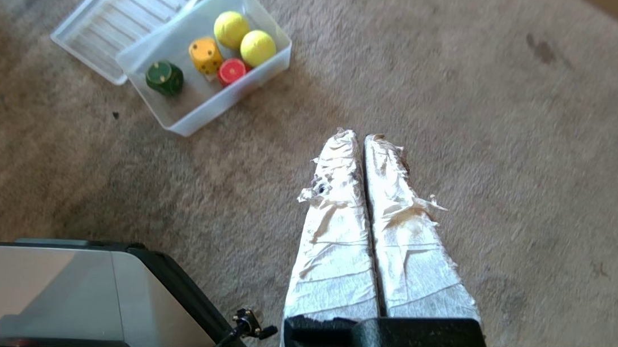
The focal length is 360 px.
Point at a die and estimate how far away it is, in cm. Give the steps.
Location: (205, 55)
Edge pixels: (199, 39), (213, 74)
Apparent size = √((213 - 199)² + (74 - 39)²) = 38 px
Actual size ≈ 6.7 cm
Distance from the camera = focal length · actual size / apparent size = 360 · 6.7 / 38 = 63.5 cm
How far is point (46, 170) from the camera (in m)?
0.673
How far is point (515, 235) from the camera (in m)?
0.652
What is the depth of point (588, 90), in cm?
71.7
